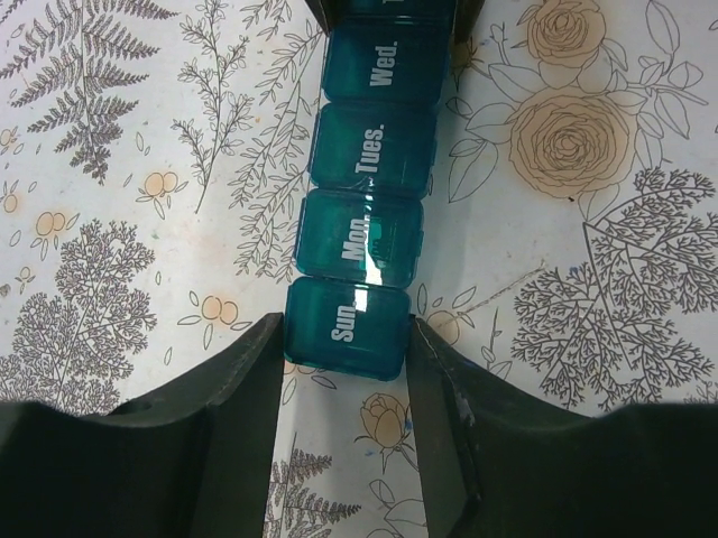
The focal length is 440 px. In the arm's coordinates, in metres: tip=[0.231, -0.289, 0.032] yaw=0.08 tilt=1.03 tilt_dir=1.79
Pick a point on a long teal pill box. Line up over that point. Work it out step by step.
Long teal pill box: at (344, 327)
Going straight down, the gripper lands at: (346, 326)
Offset right in the picture ≈ 0.002 m
Offset up in the picture ≈ 0.000 m
Picture right, in the arm's axes = (cos(yaw), sin(yaw)) = (cos(0.08), sin(0.08)) = (0.997, 0.080)
Picture up, in the arm's axes = (-sin(yaw), cos(yaw)) = (-0.080, 0.997)
Move = offset right * picture right + offset up * picture up = 0.002 * (0.997, 0.080) + 0.000 * (-0.080, 0.997) = (0.002, 0.000) m
New position = tip + move = (0.231, -0.289) + (0.002, 0.000) = (0.233, -0.289) m
Length of the move = sqrt(0.002^2 + 0.000^2) = 0.002 m
Lined up before moving (within 0.02 m)? 0.002 < 0.02, so yes
